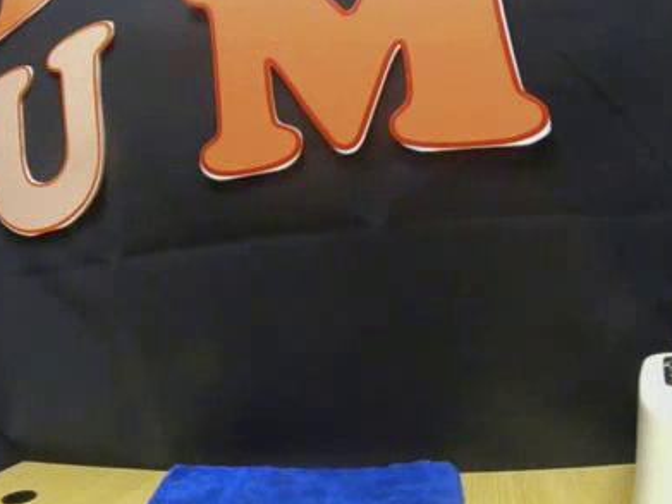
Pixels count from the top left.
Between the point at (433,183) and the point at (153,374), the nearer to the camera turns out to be the point at (433,183).
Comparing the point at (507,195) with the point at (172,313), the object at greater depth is the point at (172,313).
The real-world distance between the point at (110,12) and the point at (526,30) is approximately 49.5cm.
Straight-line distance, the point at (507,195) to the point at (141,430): 54.5cm.
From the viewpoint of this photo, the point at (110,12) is 60.9cm away.
